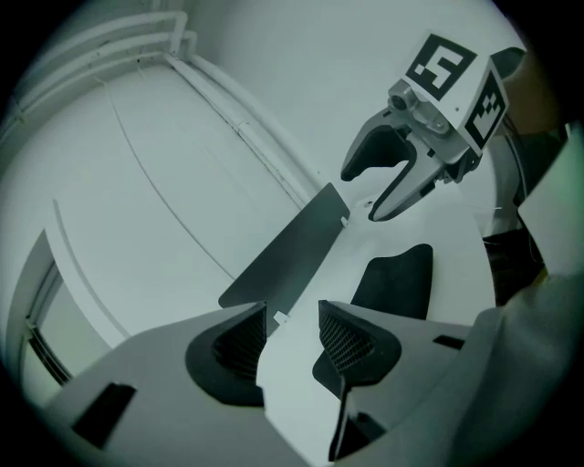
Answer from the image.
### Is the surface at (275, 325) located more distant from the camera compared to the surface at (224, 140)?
no

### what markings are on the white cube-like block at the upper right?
It has black and white square fiducial-style markers on its faces.

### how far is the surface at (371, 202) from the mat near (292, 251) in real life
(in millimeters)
They're about 632 mm apart.

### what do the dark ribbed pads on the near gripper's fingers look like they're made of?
Probably black rubber or soft plastic

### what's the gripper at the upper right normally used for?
It's used to grasp and hold objects between its two jaws.

